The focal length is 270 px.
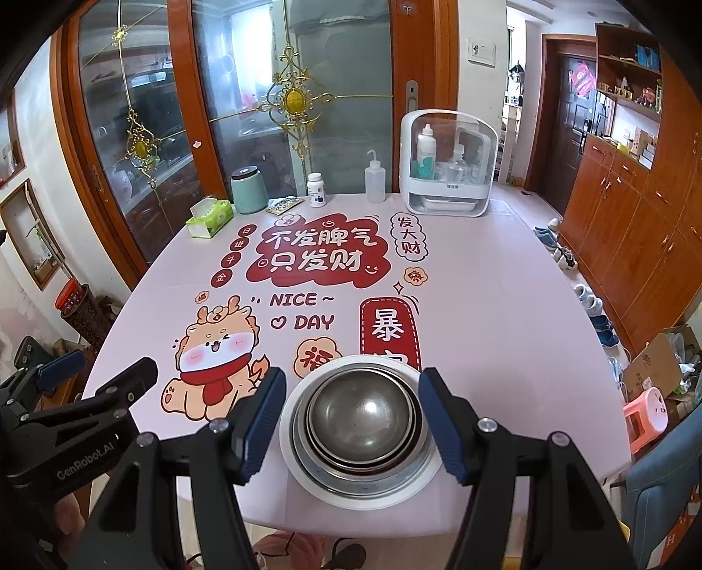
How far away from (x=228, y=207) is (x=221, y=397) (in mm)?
613

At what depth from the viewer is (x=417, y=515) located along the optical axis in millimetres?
252

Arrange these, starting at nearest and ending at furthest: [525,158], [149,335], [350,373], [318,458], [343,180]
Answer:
[318,458]
[350,373]
[149,335]
[343,180]
[525,158]

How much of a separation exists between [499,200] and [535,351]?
24.64 inches

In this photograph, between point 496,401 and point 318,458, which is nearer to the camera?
point 318,458

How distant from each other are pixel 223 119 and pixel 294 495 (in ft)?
3.28

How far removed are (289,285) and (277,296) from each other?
0.04m

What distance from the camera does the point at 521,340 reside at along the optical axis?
41.8 centimetres

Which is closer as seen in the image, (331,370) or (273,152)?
(331,370)

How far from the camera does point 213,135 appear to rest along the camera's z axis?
0.69 m

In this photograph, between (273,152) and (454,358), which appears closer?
(454,358)

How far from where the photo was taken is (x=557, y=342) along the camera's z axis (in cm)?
40.4

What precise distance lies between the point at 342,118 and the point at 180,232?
65.4cm

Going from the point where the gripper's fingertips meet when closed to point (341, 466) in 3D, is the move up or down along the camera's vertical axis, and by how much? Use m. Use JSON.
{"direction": "down", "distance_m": 0.135}

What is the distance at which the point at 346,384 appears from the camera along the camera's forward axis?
0.973 feet

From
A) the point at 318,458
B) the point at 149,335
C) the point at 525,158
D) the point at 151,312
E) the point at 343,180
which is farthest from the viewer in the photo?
the point at 525,158

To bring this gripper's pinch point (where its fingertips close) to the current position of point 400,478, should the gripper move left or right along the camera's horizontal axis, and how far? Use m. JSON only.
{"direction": "right", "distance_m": 0.057}

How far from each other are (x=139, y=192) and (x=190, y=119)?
0.49 m

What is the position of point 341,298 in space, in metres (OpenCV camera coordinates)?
(-0.021, -0.007, 0.516)

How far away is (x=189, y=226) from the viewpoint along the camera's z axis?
0.70m

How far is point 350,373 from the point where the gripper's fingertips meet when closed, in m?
0.18

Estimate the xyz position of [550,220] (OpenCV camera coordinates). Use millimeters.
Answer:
(2049, -844, 2116)

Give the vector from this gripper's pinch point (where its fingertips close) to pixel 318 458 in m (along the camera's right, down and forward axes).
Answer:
(-0.038, 0.135, 0.126)

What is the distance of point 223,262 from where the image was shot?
0.62 meters

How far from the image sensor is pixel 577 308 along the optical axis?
17.94 inches

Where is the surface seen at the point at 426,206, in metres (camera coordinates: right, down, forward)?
(0.208, -0.267, 0.698)

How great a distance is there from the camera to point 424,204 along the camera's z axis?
27.22 inches
